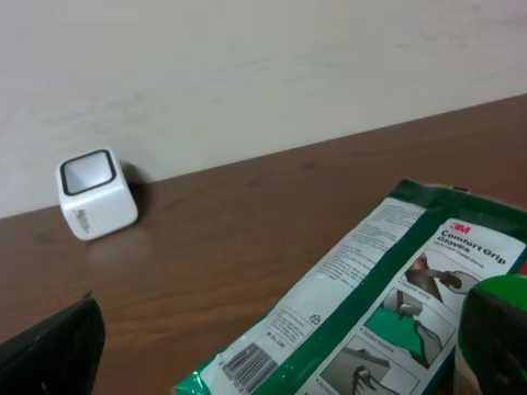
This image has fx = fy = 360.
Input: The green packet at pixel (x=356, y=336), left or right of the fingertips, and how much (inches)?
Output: Right by 2.2 inches.
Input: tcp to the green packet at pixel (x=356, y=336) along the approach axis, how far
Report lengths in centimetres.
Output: 11.6 centimetres.
